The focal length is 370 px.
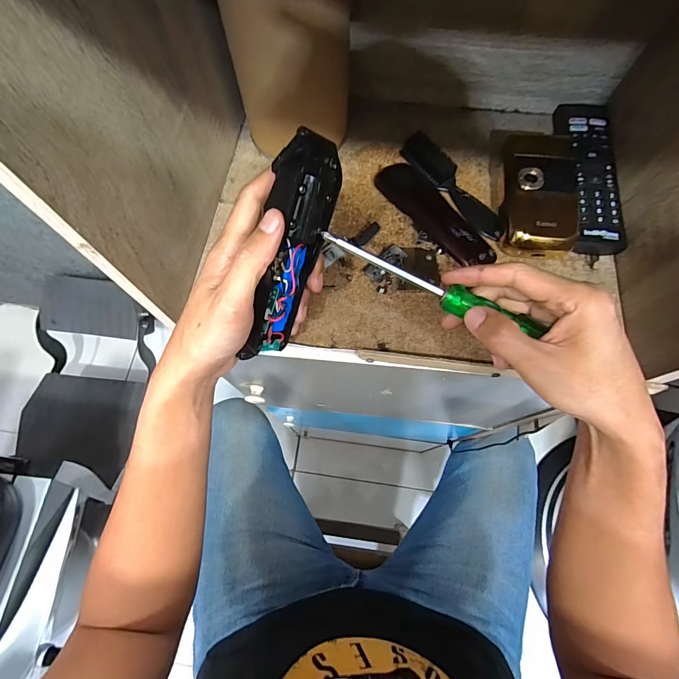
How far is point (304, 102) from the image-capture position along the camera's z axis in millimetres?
324

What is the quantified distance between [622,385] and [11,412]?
1557mm

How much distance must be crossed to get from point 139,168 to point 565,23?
37.8cm

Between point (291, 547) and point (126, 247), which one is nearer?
point (126, 247)

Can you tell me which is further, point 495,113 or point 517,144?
point 495,113

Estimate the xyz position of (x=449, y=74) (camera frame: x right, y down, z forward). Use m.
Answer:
(0.112, -0.269, 0.376)

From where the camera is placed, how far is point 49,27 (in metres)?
0.17

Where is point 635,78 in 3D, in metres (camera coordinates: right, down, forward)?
(0.271, -0.239, 0.339)

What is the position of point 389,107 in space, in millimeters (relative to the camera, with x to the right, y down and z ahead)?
(55, -257, 411)

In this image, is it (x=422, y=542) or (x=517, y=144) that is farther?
(x=422, y=542)

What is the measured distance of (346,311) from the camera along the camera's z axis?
326 millimetres

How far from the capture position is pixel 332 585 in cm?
48.6

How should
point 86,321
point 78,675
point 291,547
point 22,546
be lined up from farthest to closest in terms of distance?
point 86,321 > point 22,546 > point 291,547 > point 78,675

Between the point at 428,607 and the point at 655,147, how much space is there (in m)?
0.55

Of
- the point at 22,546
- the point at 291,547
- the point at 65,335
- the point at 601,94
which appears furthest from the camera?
the point at 65,335

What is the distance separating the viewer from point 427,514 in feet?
1.93

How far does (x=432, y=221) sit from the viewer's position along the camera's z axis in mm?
342

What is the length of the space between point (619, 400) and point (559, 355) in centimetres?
4.5

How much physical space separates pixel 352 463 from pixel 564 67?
1.71m

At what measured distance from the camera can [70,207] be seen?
0.19m

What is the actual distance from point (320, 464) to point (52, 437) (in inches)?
42.70

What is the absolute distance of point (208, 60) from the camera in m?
0.31

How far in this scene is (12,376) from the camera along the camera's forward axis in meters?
1.21
